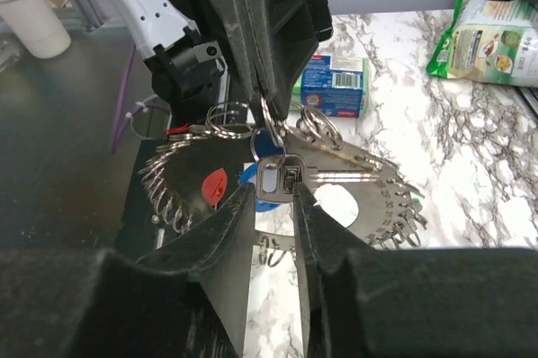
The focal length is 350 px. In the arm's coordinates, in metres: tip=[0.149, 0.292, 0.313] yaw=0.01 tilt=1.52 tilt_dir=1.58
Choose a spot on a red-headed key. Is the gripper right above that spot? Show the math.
Red-headed key: pixel (213, 188)
Spot straight below the gripper: (274, 199)
Error right in the picture ≈ -0.032 m
Error up in the picture ≈ 0.015 m
Picture right, in the arm's axes = (cos(yaw), sin(yaw)) = (cos(0.01), sin(0.01)) = (1.000, 0.010)
Picture up, in the arm's axes = (-sin(yaw), cos(yaw)) = (-0.010, 1.000)
Move = error right × picture right + error up × picture up = -0.032 × (1.000, 0.010) + 0.015 × (-0.010, 1.000) = (-0.032, 0.015) m
Goal = tip + move = (0.149, 0.292) + (-0.032, 0.015) = (0.117, 0.307) m
Length of the move = √((-0.032)² + 0.015²) = 0.035 m
Lined up (within 0.02 m)? 0.035 ≥ 0.02, so no
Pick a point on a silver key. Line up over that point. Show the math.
Silver key: pixel (311, 174)
Spot straight below the gripper: (274, 199)
Error right in the picture ≈ 0.017 m
Error up in the picture ≈ 0.010 m
Picture right, in the arm's axes = (cos(yaw), sin(yaw)) = (cos(0.01), sin(0.01)) = (1.000, 0.010)
Picture up, in the arm's axes = (-sin(yaw), cos(yaw)) = (-0.010, 1.000)
Move = error right × picture right + error up × picture up = 0.017 × (1.000, 0.010) + 0.010 × (-0.010, 1.000) = (0.017, 0.010) m
Goal = tip + move = (0.149, 0.292) + (0.017, 0.010) = (0.166, 0.302) m
Length of the move = √(0.017² + 0.010²) = 0.01972 m
Lined up before moving (within 0.02 m)? 0.01972 < 0.02, so yes
